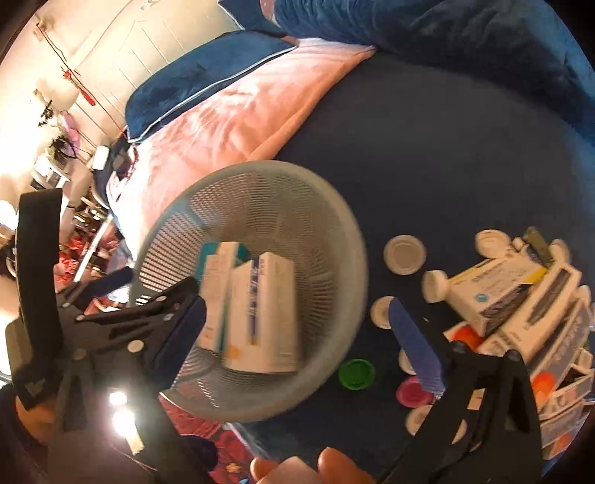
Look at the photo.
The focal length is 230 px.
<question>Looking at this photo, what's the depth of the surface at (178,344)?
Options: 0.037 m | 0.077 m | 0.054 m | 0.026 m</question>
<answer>0.077 m</answer>
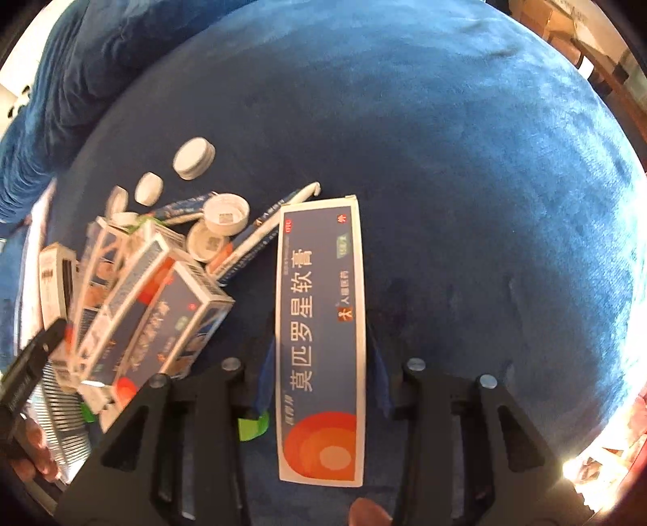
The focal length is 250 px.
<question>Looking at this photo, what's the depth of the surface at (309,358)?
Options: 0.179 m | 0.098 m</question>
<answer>0.098 m</answer>
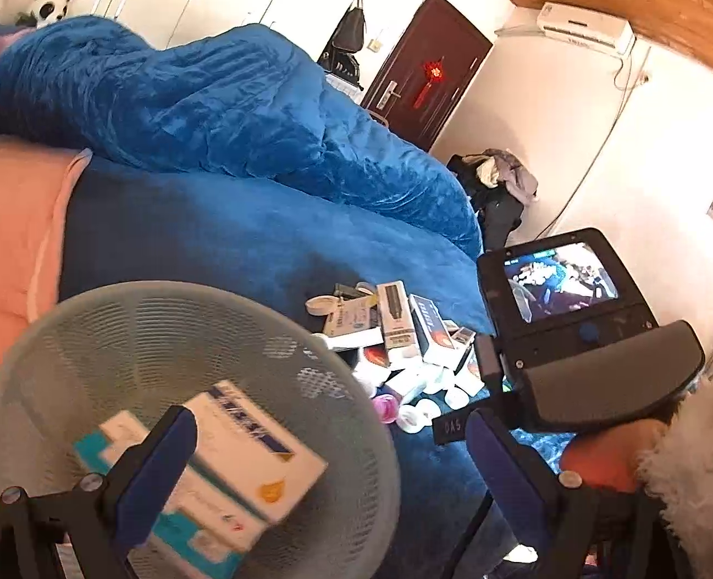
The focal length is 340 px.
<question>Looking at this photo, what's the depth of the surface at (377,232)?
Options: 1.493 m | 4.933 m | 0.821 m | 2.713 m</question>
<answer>0.821 m</answer>
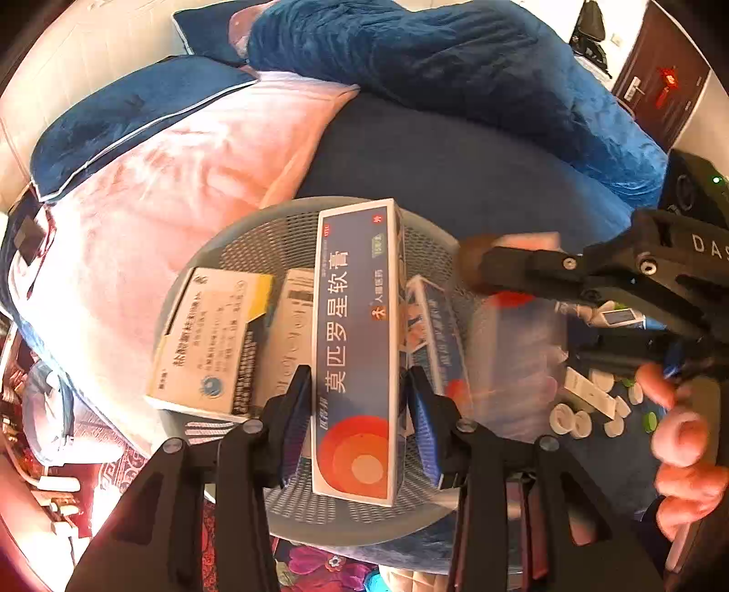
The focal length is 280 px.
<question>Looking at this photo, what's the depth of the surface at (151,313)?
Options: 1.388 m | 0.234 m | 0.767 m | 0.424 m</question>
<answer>0.234 m</answer>
